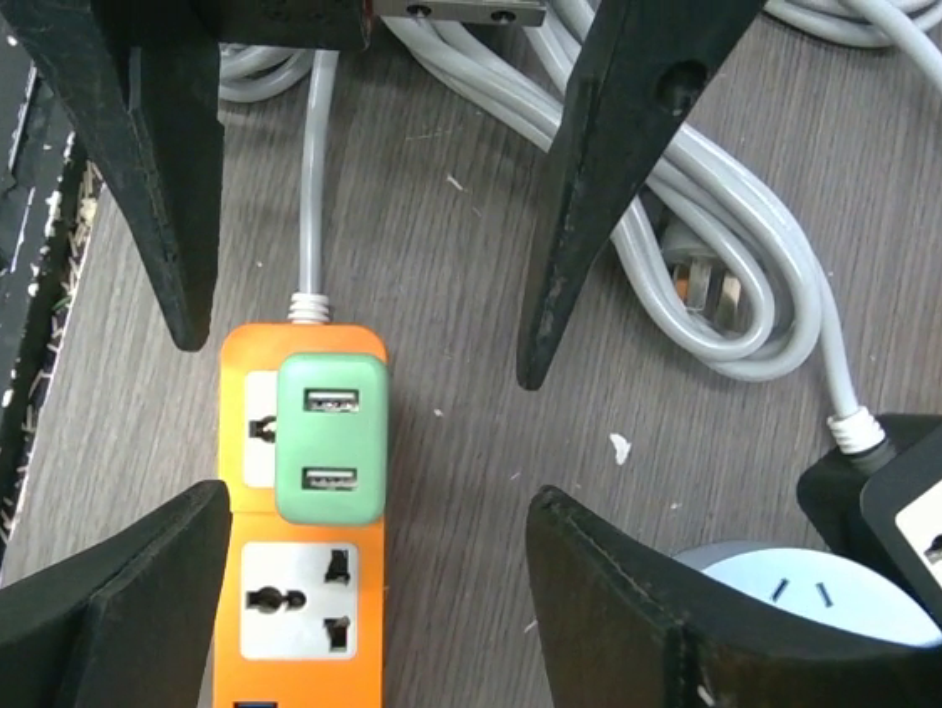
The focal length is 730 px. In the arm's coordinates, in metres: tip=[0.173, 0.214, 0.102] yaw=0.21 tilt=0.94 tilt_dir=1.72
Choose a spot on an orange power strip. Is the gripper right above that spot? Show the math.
Orange power strip: pixel (299, 624)
Spot straight below the gripper: (367, 495)
Error right in the picture ≈ -0.016 m
Error up in the picture ≈ -0.040 m
Picture right, in the arm's axes = (cos(yaw), sin(yaw)) = (cos(0.21), sin(0.21)) = (0.978, 0.208)
Picture up, in the arm's axes = (-sin(yaw), cos(yaw)) = (-0.208, 0.978)
Move = error right × picture right + error up × picture up = -0.016 × (0.978, 0.208) + (-0.040) × (-0.208, 0.978) = (-0.007, -0.042) m
New position = tip + move = (0.173, 0.214) + (-0.007, -0.042) = (0.166, 0.172) m
Length of the move = √((-0.007)² + (-0.042)²) = 0.043 m
Lined up (within 0.02 m)? 0.043 ≥ 0.02, so no
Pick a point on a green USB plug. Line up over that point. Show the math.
Green USB plug: pixel (334, 403)
Spot straight below the gripper: (367, 495)
Error right in the picture ≈ -0.007 m
Error up in the picture ≈ 0.021 m
Picture right, in the arm's axes = (cos(yaw), sin(yaw)) = (cos(0.21), sin(0.21)) = (0.978, 0.208)
Picture up, in the arm's axes = (-sin(yaw), cos(yaw)) = (-0.208, 0.978)
Move = error right × picture right + error up × picture up = -0.007 × (0.978, 0.208) + 0.021 × (-0.208, 0.978) = (-0.011, 0.019) m
New position = tip + move = (0.173, 0.214) + (-0.011, 0.019) = (0.162, 0.233) m
Length of the move = √((-0.011)² + 0.019²) = 0.022 m
Lined up to begin with (within 0.02 m)? 0.022 ≥ 0.02, so no
